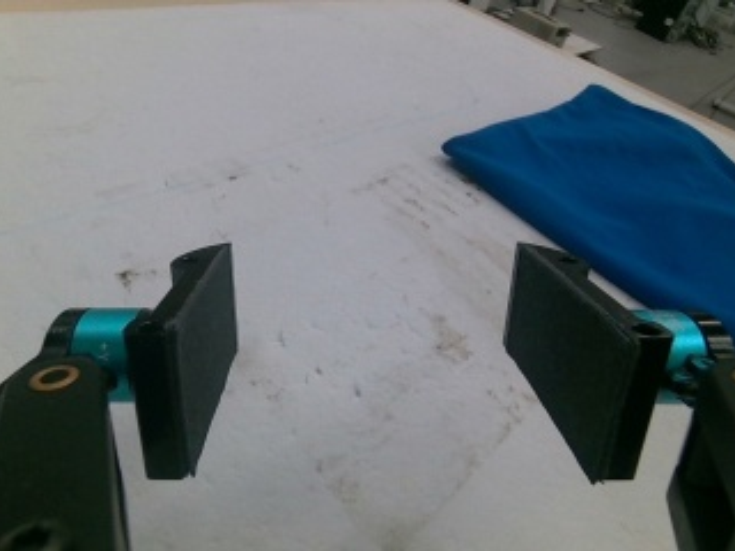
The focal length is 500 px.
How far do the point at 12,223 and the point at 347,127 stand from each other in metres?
0.179

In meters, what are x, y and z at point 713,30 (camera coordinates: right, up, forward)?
(2.946, 2.096, 4.485)

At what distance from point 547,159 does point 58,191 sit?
0.264 m

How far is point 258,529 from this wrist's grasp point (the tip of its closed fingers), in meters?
0.068

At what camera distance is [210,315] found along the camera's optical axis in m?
0.091

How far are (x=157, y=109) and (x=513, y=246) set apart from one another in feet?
0.635

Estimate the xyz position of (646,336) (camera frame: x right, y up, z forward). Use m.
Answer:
(0.040, -0.009, 0.074)

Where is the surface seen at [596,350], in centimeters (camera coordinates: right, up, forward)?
(3.7, -1.2, 8.3)

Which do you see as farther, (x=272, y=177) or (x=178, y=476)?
(x=272, y=177)

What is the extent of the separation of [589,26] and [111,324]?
442.8 centimetres

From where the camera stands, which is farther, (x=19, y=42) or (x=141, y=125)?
(x=19, y=42)

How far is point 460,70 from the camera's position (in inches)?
16.23

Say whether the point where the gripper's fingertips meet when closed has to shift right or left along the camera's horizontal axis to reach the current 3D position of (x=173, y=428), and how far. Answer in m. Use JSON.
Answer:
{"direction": "left", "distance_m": 0.031}

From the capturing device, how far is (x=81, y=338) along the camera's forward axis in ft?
0.254

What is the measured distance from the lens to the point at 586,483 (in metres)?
0.158

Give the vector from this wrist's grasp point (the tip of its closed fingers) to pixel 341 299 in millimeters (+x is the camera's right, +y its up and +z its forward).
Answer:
(-11, -7, 75)

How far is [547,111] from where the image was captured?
363 mm

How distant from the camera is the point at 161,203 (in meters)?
0.200

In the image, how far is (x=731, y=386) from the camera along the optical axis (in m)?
0.069

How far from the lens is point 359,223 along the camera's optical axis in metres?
0.224

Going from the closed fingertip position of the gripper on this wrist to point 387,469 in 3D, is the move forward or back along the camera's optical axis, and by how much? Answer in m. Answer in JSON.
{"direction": "forward", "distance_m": 0.031}

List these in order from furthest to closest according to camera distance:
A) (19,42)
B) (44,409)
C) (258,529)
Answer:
(19,42), (258,529), (44,409)

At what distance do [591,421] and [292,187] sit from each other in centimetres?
17.7

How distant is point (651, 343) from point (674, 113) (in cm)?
47.6

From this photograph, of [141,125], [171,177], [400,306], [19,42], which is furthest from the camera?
[19,42]

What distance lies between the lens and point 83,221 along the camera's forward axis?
182 millimetres

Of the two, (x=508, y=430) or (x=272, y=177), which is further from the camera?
(x=272, y=177)
